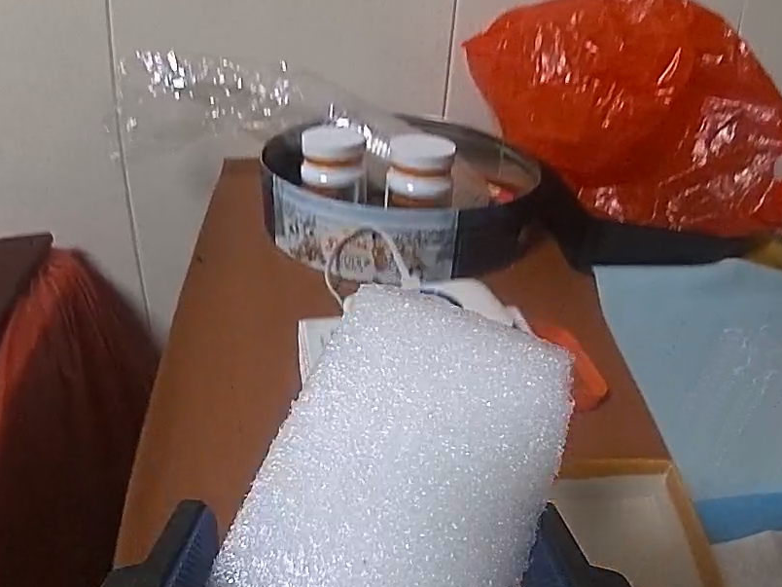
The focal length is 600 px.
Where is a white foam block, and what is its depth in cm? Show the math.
Pixel: (401, 514)
Edge pixels: (256, 475), (524, 564)
Apparent size = sqrt((524 - 256)**2 + (564 - 475)**2) = 282 px
Real size ~ 5.1 cm
Distance from the camera = focal length * real size / apparent size = 600 * 5.1 / 282 = 10.9 cm
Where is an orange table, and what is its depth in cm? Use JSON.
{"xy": [216, 357], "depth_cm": 40.2}
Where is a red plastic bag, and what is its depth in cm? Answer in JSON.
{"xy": [634, 106], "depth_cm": 42.8}
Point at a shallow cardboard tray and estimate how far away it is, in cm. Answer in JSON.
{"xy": [689, 514], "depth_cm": 28.5}
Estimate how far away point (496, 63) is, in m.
0.540
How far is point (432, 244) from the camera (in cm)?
46.3
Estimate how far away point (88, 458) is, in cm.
67.7
